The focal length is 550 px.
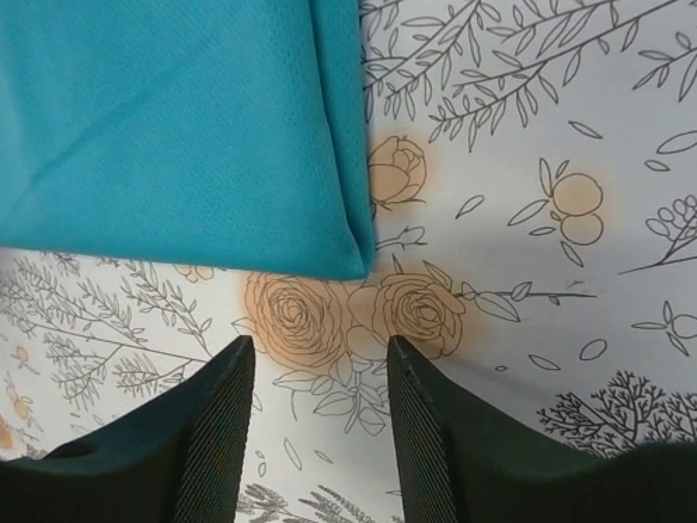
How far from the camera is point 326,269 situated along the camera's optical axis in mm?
148

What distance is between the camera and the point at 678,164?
11.2 centimetres

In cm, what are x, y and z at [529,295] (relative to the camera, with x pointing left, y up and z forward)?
(-4.4, -0.8, 13.5)

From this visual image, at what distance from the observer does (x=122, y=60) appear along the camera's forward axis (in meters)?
0.150

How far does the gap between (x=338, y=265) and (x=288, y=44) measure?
5.6cm

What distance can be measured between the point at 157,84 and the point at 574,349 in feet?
0.418

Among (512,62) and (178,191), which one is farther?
(178,191)

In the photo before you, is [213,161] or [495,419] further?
[213,161]

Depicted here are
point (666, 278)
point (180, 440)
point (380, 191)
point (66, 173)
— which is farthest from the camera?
point (66, 173)

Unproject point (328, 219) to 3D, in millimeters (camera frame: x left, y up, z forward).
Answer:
(5, 11, 141)

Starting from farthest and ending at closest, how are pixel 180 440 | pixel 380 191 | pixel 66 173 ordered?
1. pixel 66 173
2. pixel 380 191
3. pixel 180 440

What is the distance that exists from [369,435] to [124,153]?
114mm

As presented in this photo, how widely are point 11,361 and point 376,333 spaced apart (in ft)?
0.721

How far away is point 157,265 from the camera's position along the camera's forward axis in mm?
197

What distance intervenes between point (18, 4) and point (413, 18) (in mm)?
117

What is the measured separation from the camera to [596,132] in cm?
11.8

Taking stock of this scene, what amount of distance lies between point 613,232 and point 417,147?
0.049m

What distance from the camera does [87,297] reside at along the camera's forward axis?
22.5 centimetres

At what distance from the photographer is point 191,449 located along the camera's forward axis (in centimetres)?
7.7

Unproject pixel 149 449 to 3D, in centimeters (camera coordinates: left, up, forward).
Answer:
(2.7, -2.5, 7.2)

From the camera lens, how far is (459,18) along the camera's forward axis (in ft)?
0.405

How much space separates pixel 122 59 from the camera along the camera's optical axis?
5.88 inches
